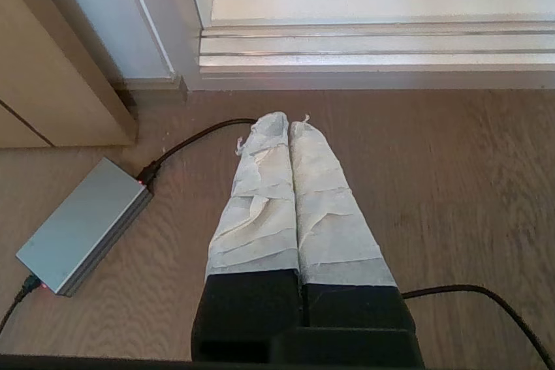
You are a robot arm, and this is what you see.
**Question:** What's the real length of the grey power adapter at (62, 253), longest dimension?
a: 377 mm
b: 111 mm
c: 60 mm
d: 205 mm
**Answer:** d: 205 mm

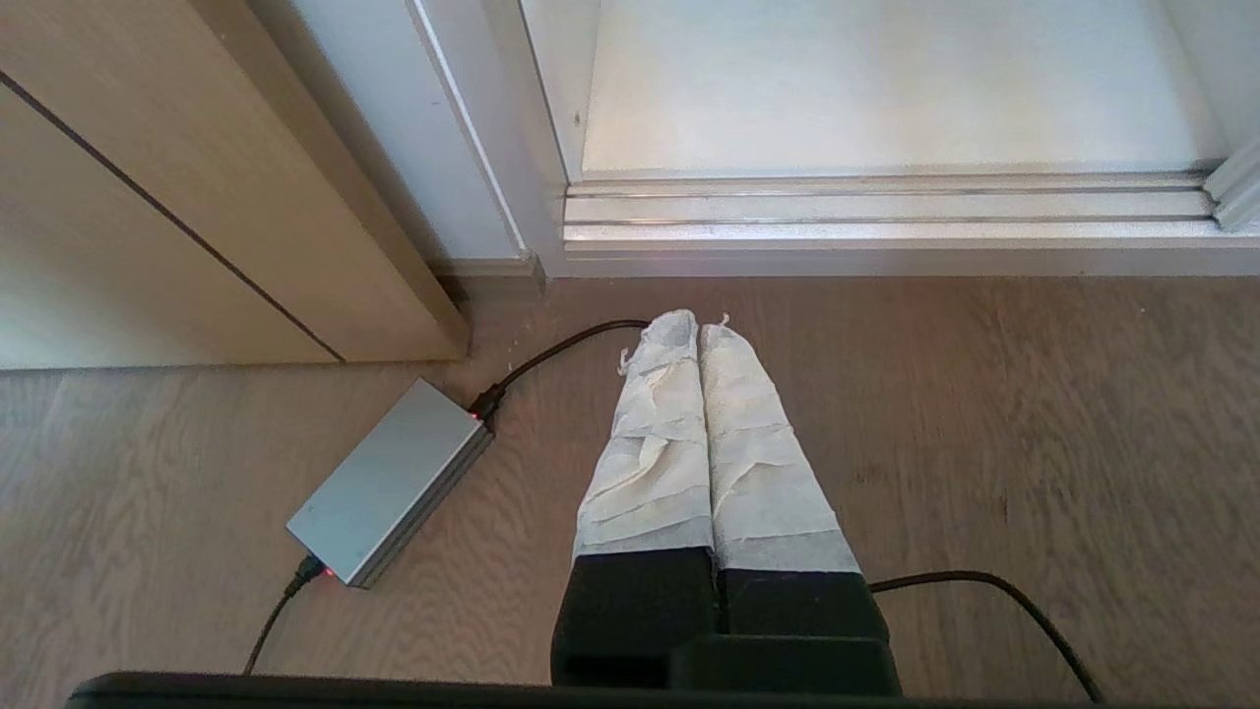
**Question:** What's the real length of the grey box, longest dimension?
a: 205 mm
b: 400 mm
**Answer:** a: 205 mm

